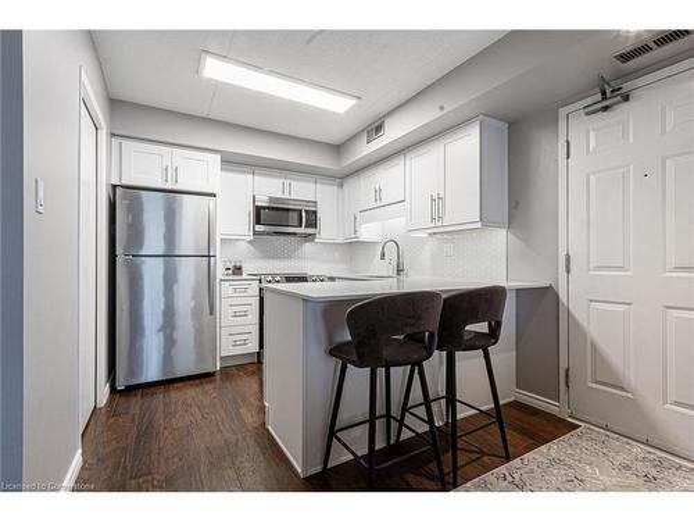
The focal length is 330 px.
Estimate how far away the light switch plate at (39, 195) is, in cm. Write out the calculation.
Edges: (39, 177), (39, 214)
Real size ≈ 13.2 cm
Size in pixels = 214 − 177 = 37 px
Distance = focal length × real size / size in pixels = 330 × 13.2 / 37 = 117.7 cm
